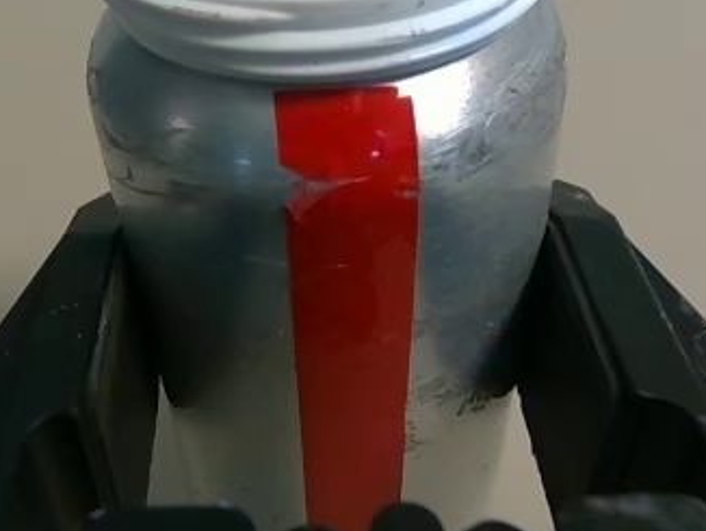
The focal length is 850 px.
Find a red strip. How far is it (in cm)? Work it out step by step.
Pixel: (347, 144)
Edges: (294, 321), (413, 312)
Apparent size = sqrt((413 - 294)**2 + (321 - 312)**2) = 119 px
Actual size ~ 1.2 cm
Depth = focal length * actual size / apparent size = 850 * 1.2 / 119 = 8.6 cm
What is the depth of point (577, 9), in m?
0.28
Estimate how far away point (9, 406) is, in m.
0.08
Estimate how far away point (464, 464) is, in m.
0.11
